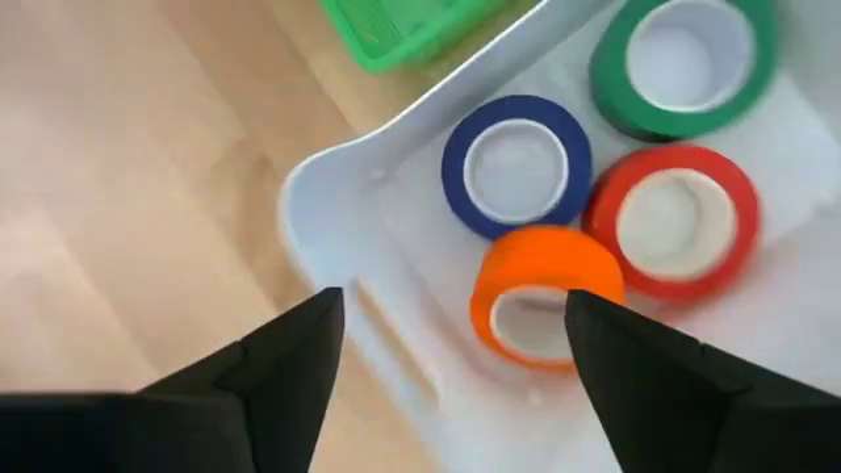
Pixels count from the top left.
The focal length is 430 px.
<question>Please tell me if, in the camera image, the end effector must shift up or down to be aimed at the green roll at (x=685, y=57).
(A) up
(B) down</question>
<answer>A</answer>
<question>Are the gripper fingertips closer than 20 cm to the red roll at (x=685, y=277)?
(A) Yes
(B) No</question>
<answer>A</answer>
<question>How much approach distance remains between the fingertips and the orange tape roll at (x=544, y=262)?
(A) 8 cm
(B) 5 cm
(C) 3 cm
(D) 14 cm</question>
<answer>B</answer>
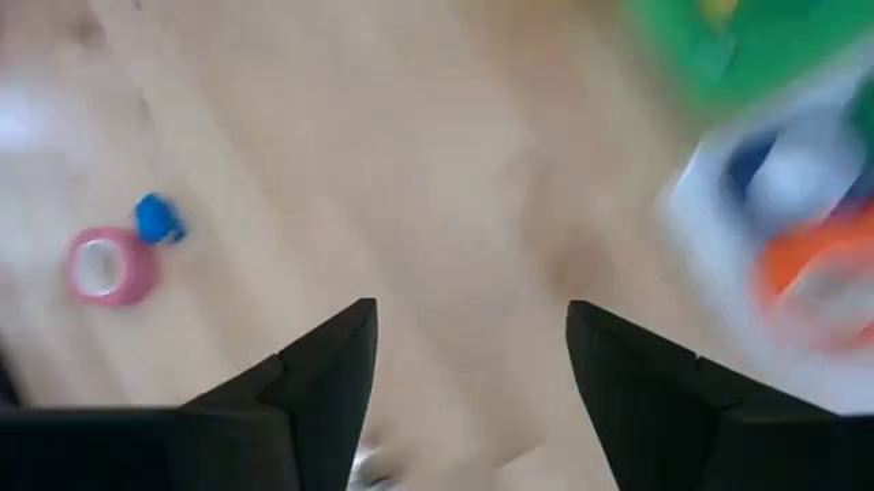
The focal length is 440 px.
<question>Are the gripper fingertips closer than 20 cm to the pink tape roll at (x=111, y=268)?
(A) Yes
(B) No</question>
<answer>B</answer>
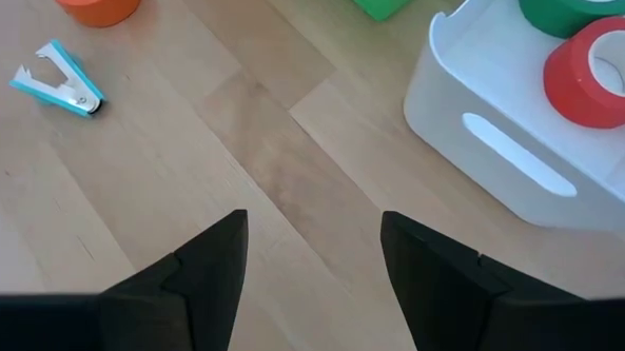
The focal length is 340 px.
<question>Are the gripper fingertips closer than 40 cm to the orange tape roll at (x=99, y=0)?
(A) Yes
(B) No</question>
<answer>A</answer>
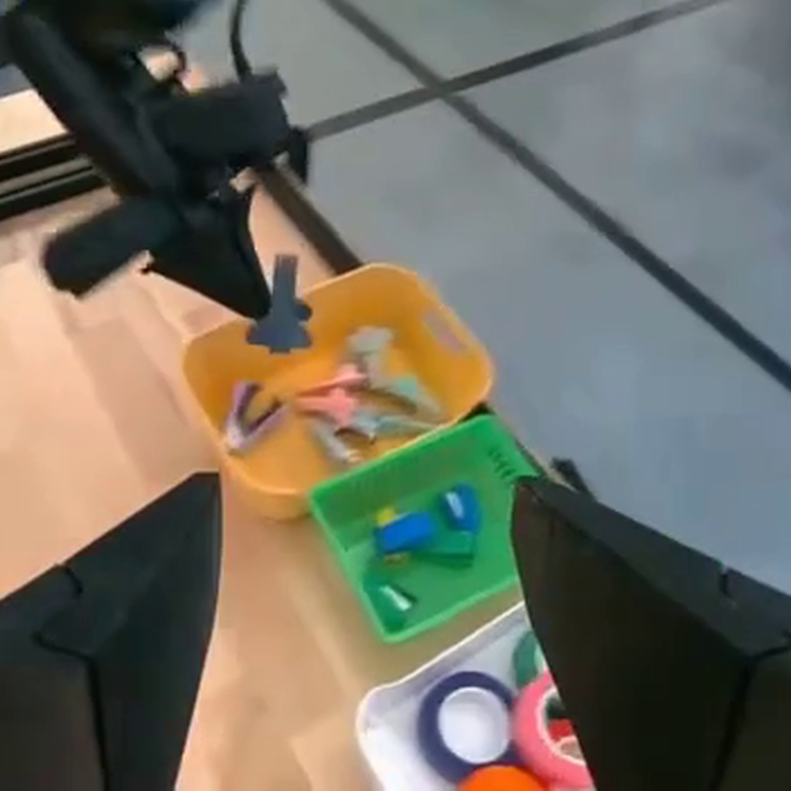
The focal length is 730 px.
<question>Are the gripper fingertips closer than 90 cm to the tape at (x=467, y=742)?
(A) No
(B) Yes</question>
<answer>B</answer>
